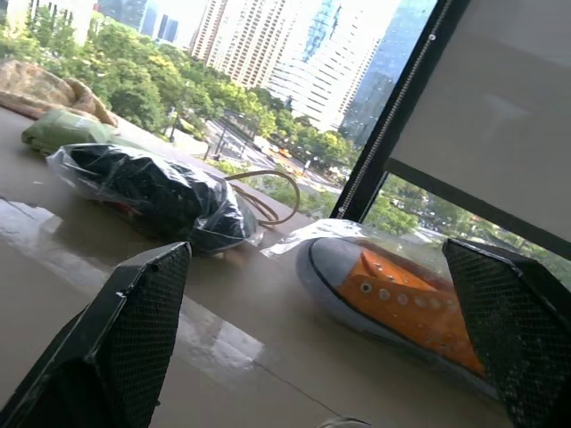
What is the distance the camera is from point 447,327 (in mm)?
321

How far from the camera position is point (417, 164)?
2.389 ft

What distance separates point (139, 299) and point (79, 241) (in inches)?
10.65

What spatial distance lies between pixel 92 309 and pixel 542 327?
0.08 metres

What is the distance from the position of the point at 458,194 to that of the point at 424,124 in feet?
0.52

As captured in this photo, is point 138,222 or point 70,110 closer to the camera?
point 138,222

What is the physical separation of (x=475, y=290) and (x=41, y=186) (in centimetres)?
39.6

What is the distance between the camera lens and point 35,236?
28.0cm

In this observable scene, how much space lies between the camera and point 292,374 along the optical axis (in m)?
0.26

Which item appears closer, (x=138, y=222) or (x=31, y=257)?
(x=31, y=257)

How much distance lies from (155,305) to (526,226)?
765 millimetres

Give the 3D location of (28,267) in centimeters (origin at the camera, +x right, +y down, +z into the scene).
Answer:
(-17.8, 3.7, 24.7)

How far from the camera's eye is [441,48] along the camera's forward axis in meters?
0.67

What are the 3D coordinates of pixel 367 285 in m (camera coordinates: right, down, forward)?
(0.081, 0.066, 0.335)

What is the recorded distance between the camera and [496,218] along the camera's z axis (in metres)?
0.68

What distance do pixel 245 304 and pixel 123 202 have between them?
5.72 inches

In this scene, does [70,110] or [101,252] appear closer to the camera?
[101,252]

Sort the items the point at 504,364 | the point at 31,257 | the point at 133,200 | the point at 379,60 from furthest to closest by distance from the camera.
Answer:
the point at 379,60 > the point at 133,200 > the point at 31,257 > the point at 504,364

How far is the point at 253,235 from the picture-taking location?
1.224ft

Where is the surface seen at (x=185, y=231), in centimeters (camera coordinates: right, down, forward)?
(-9.0, 1.5, 33.2)

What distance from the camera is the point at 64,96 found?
61.1 cm

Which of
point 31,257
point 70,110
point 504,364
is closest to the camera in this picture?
point 504,364

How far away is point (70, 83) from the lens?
640 mm
